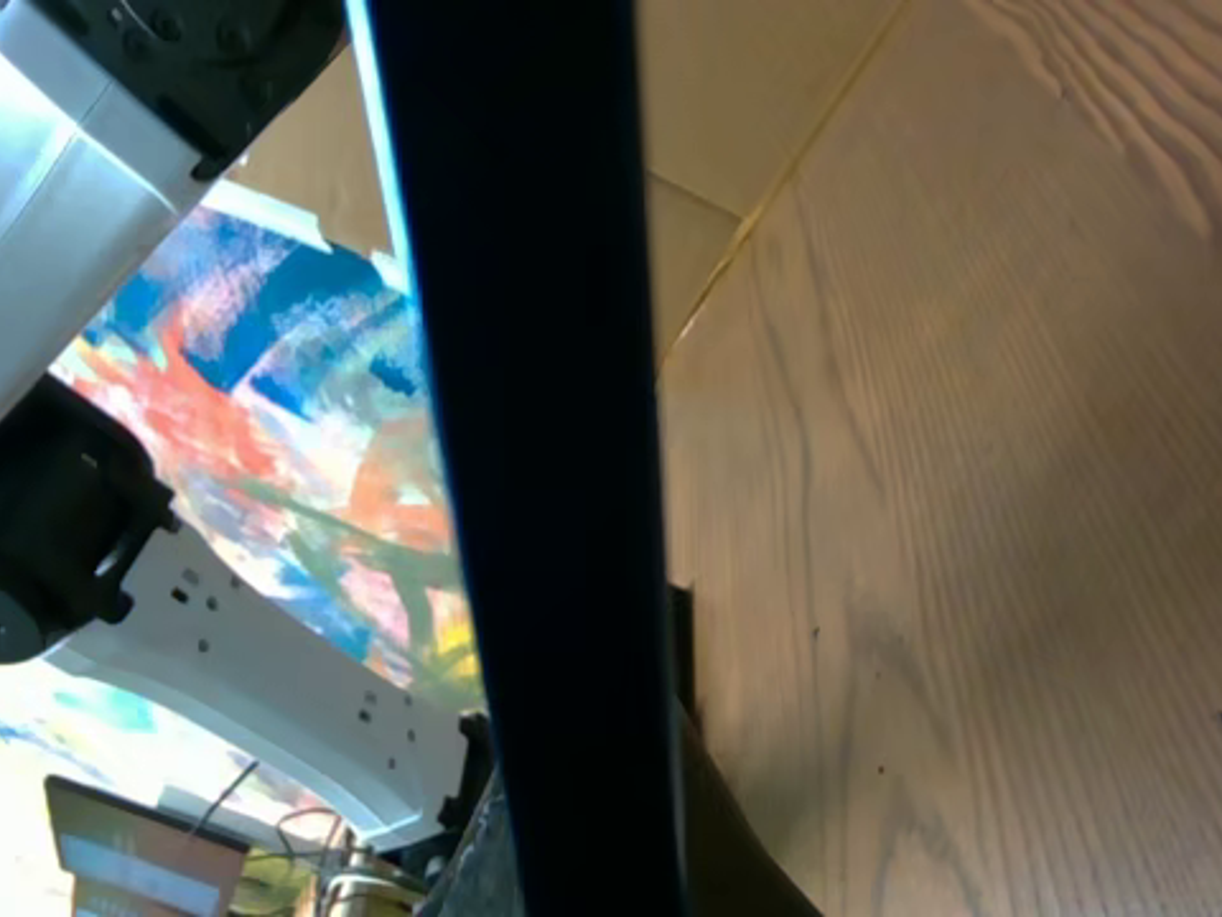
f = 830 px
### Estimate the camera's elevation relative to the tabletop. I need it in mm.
248 mm

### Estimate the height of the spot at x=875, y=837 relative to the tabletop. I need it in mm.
0 mm

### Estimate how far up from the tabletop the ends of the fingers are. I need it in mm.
215 mm

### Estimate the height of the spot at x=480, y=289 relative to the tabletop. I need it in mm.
246 mm

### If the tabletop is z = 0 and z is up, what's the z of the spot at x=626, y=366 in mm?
239 mm

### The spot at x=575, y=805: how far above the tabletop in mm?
228 mm

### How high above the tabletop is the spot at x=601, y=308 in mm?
241 mm

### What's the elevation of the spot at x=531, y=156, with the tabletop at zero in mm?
247 mm

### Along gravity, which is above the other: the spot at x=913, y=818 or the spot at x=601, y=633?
The spot at x=601, y=633

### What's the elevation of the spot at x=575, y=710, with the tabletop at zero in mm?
232 mm

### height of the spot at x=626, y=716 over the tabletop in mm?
229 mm

